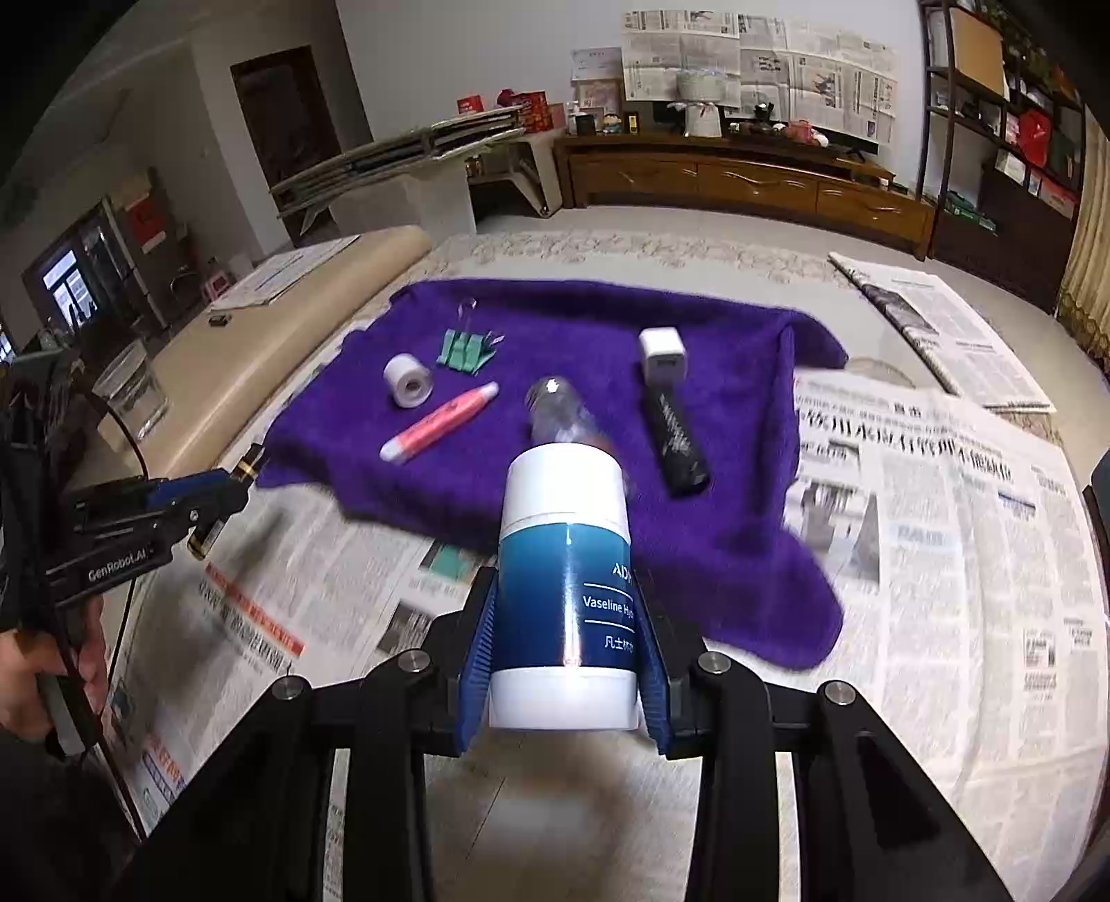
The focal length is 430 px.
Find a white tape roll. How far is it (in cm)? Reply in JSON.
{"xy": [406, 377], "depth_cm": 28.0}
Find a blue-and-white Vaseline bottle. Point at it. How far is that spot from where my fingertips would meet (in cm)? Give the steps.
Where the fingertips would meet: pixel (566, 591), depth ≈ 12.9 cm
Blue-and-white Vaseline bottle: pixel (564, 615), depth ≈ 9.3 cm
Forward = object depth − fingertip depth = 9.3 − 12.9 = -3.6 cm
Right of the fingertips ≈ -0.1 cm
Down from the fingertips ≈ -0.5 cm
Distance = √(forward² + right² + down²) = √((-3.6)² + (-0.1)² + (-0.5)²) = 3.6 cm
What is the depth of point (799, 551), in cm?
15.4
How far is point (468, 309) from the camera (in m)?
0.36
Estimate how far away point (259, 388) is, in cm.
35.2
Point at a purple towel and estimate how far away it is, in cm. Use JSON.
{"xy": [719, 556], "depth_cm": 15.8}
